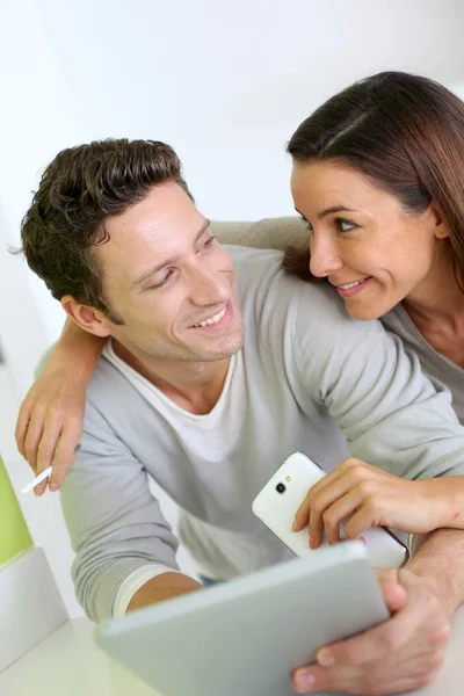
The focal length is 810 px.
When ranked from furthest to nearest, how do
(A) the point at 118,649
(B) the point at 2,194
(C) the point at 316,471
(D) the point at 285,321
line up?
(B) the point at 2,194
(D) the point at 285,321
(C) the point at 316,471
(A) the point at 118,649

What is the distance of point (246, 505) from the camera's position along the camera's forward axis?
4.71 ft

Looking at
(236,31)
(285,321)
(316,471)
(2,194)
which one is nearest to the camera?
(316,471)

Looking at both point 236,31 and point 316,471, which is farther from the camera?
point 236,31

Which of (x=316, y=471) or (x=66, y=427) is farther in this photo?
(x=66, y=427)

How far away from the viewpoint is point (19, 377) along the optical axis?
7.82 feet

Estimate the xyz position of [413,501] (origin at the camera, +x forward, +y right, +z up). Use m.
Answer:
(0.96, 0.21, -0.18)

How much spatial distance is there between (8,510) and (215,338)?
43 centimetres

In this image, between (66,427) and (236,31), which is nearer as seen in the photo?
(66,427)

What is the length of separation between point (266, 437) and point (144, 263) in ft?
1.17

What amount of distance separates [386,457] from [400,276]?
0.29 metres

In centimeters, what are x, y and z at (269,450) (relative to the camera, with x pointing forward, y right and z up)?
(135, 6, -17)

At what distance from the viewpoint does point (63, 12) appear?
284cm

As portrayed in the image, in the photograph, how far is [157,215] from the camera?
1.20 metres

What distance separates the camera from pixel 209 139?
9.89 ft

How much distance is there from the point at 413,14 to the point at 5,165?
137cm

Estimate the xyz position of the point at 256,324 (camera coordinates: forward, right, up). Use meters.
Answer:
(1.32, 0.04, 0.04)

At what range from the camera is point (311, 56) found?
276 centimetres

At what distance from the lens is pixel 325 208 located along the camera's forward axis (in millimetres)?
1203

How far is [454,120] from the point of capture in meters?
1.19

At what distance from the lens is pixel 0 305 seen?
2361 mm

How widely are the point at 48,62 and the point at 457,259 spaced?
6.84ft

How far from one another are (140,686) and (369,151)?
2.60ft
